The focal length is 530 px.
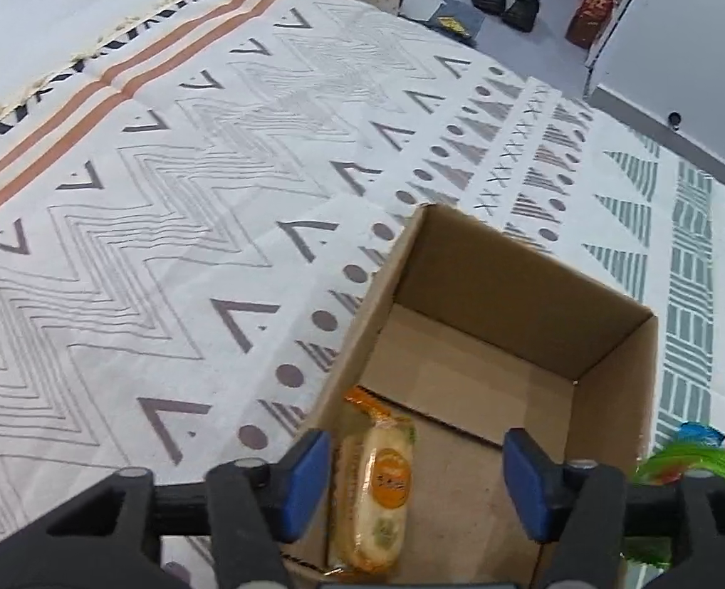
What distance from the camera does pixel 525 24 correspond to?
5.176 feet

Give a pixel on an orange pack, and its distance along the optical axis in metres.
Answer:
[377,483], 0.248 metres

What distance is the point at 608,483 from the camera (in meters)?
0.086

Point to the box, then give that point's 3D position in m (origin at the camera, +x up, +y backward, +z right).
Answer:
(619,402), at (-0.060, -0.268, 0.143)

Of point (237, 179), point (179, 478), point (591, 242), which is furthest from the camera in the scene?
point (591, 242)

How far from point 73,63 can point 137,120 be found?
133mm

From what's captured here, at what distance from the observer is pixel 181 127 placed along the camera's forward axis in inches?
16.81

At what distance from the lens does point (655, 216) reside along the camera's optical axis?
48.8 centimetres

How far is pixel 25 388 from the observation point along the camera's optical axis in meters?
0.276

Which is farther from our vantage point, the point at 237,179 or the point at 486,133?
the point at 486,133

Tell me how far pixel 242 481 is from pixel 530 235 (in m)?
0.381

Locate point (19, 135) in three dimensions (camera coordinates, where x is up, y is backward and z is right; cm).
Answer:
(14.3, -39.0, -31.2)

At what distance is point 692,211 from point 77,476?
61.4cm

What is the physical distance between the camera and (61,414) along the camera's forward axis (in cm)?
27.2

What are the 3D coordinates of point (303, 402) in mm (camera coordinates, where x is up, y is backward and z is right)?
(-62, -305, -35)

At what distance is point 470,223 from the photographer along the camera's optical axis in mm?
279

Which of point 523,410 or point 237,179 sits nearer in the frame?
point 523,410

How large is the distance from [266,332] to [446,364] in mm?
114

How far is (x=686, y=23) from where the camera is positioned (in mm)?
1123
